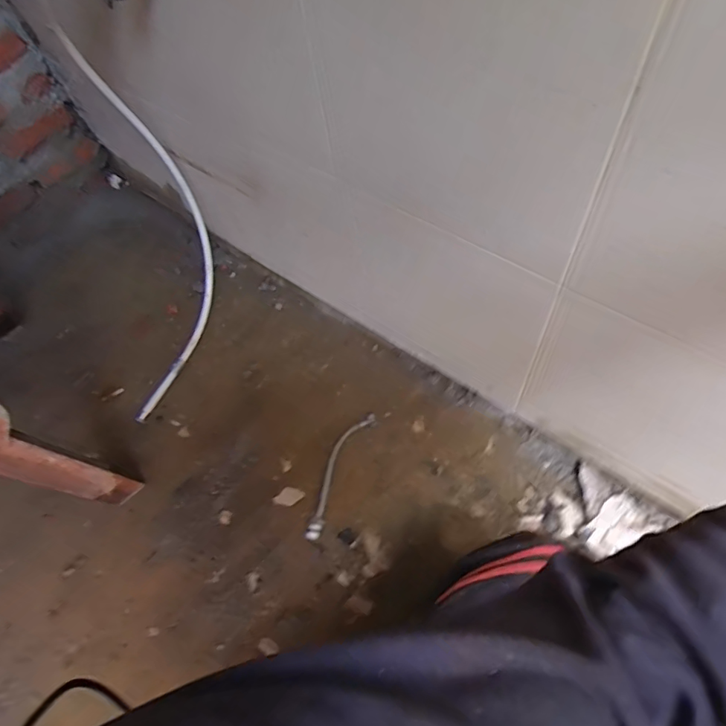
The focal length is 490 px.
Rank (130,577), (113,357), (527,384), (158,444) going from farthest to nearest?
(113,357), (158,444), (130,577), (527,384)

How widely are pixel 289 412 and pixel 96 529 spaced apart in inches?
14.75

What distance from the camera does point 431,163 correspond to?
2.343ft

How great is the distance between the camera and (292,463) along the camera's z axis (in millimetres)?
865

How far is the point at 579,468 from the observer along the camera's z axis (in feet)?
2.65

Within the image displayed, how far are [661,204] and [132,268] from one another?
102.4 cm

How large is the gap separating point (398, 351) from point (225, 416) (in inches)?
13.88

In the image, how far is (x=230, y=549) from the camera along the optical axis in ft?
2.68

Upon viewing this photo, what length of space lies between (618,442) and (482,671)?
0.60m

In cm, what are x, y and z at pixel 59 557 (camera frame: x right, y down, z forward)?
(-50.1, 32.2, 80.3)

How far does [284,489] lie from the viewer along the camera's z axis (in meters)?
0.84

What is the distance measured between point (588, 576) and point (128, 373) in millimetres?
980

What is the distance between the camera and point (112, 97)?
87.6cm

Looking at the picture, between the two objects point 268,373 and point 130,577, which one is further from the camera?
point 268,373

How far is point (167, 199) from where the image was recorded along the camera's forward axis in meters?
1.08

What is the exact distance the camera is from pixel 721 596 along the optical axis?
7.34 inches

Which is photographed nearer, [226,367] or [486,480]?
[486,480]

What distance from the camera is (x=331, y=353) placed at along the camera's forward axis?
969 millimetres

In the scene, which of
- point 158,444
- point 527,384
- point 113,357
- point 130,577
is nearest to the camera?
point 527,384

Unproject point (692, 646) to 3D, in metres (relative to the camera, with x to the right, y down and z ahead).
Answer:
(0.127, 0.109, 0.187)

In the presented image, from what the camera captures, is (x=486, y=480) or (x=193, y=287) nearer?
(x=486, y=480)

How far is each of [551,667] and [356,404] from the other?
0.74 meters

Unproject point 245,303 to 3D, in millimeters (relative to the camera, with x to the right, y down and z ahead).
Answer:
(-249, -128, 1033)
